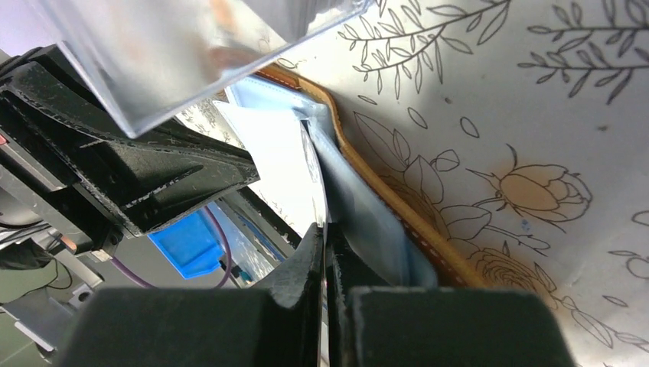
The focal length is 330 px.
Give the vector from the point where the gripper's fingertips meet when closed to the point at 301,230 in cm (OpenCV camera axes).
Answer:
(-1.8, 1.2, 8.3)

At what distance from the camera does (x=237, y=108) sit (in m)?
0.155

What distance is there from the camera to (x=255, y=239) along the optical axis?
0.371 meters

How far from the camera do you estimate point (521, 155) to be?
74 mm

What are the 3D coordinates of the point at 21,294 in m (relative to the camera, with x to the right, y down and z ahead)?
(-0.653, 0.229, 0.698)

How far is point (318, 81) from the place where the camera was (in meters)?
0.118

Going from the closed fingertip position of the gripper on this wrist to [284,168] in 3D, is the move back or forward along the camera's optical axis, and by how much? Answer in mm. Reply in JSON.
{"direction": "forward", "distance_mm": 22}

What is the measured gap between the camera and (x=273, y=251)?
1.143 ft

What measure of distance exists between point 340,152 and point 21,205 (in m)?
0.173

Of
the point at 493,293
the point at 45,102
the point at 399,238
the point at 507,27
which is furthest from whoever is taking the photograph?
the point at 45,102

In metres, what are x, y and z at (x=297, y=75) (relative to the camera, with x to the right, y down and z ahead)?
(-0.012, -0.043, 0.125)

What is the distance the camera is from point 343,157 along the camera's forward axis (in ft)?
0.393

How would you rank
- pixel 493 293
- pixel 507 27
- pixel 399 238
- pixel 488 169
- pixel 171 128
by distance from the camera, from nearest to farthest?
pixel 493 293 < pixel 507 27 < pixel 488 169 < pixel 399 238 < pixel 171 128

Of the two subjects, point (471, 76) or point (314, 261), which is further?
point (314, 261)

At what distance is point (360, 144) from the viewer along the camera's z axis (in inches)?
4.74

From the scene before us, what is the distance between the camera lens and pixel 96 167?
0.171 m

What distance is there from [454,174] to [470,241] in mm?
26

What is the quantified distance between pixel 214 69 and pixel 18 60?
0.154 meters

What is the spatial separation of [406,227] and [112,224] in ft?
0.554

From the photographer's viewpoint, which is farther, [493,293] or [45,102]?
[45,102]

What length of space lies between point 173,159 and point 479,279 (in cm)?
16.3

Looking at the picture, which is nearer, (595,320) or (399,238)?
(595,320)

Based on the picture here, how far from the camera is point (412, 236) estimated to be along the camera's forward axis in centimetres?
11.1

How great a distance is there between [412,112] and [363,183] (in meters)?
0.033

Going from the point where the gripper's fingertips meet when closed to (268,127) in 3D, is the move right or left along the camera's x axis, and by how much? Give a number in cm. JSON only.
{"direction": "left", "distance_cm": 2.6}

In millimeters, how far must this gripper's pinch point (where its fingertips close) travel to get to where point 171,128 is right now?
109

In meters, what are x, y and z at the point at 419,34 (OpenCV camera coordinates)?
(0.021, -0.036, 0.076)
